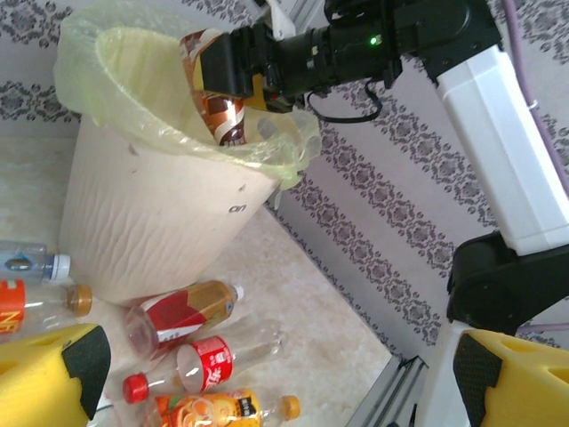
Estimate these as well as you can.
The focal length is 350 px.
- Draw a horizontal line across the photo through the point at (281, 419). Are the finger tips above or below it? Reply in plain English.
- In the photo, the finger tips are above the point at (281, 419).
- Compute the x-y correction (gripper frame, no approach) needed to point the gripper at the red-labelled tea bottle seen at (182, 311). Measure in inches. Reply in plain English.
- The sideways and vertical offset from the gripper's axis to the red-labelled tea bottle seen at (182, 311) is 5.1 in left and 9.5 in down.
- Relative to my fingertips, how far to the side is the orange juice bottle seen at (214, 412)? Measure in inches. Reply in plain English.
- The left/right displacement of the orange juice bottle seen at (214, 412) relative to the tool tip is 2.9 in left.
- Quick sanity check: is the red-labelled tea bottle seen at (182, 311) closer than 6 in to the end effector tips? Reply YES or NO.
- NO
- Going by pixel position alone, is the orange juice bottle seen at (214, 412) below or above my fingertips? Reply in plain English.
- In the image, the orange juice bottle seen at (214, 412) is below the fingertips.
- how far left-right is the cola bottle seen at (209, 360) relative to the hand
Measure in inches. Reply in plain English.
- To be in line with the cola bottle seen at (209, 360), the fingertips should slide 3.5 in left.
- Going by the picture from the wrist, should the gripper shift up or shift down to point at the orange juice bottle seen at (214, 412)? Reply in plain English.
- Judging by the wrist camera, the tool tip reaches alignment with the orange juice bottle seen at (214, 412) by moving down.
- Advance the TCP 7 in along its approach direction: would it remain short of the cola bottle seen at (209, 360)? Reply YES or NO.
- YES
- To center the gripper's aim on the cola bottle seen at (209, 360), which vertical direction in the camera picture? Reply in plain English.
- To aim directly at the cola bottle seen at (209, 360), the end effector must shift, in its own camera frame, down.
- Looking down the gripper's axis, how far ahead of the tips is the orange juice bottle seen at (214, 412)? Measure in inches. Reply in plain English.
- To be level with the orange juice bottle seen at (214, 412), the gripper must still advance 7.4 in.
